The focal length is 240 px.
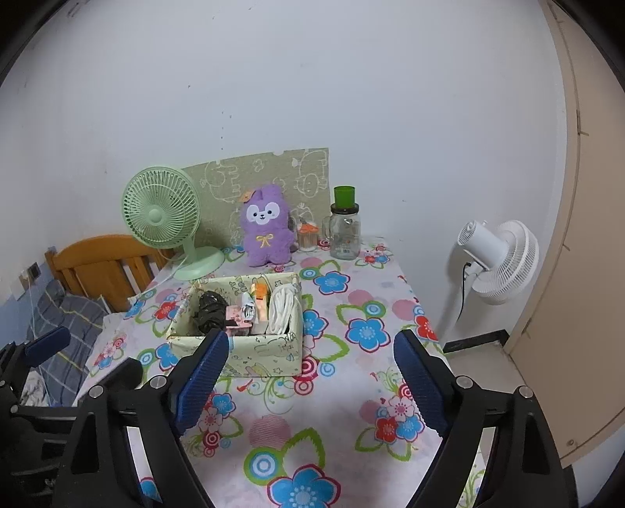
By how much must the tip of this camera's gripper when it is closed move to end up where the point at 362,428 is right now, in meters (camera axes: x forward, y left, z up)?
(0.133, -0.067, -0.177)

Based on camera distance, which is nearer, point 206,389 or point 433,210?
point 206,389

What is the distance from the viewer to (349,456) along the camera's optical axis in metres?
0.23

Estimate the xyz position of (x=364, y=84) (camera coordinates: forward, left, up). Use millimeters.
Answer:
(511, -148, 505)

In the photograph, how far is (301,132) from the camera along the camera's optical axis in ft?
1.93

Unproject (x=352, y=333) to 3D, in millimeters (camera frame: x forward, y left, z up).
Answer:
(416, -76, -118)

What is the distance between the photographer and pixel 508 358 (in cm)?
98.4

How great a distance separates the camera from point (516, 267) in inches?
19.30

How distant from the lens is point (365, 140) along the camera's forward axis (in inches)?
23.65

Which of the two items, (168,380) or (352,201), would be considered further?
(352,201)

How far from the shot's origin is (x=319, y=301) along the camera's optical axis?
19.64 inches

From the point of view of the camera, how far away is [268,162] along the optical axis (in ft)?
2.08

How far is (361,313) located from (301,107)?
0.55 metres

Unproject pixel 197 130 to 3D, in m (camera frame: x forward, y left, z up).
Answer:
(0.567, 0.331, 0.403)

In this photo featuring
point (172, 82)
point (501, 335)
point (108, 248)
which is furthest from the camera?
point (501, 335)

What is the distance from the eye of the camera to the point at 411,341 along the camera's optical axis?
100 mm

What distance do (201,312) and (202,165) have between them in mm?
483

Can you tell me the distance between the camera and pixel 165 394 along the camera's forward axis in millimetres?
65

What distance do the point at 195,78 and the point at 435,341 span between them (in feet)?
2.90

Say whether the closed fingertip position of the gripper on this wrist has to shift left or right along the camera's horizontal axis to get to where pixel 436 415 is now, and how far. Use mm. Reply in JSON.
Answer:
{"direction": "right", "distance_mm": 43}

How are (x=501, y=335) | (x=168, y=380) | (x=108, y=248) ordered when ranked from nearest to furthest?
(x=168, y=380), (x=108, y=248), (x=501, y=335)

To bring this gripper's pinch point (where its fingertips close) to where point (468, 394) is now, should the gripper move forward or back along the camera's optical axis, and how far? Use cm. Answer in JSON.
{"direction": "back", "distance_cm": 6.7}

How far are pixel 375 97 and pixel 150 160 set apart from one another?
0.71m

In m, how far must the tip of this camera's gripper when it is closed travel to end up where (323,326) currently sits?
0.32

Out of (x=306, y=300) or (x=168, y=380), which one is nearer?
(x=168, y=380)

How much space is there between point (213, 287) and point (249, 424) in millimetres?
255

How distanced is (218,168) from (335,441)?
28.10 inches
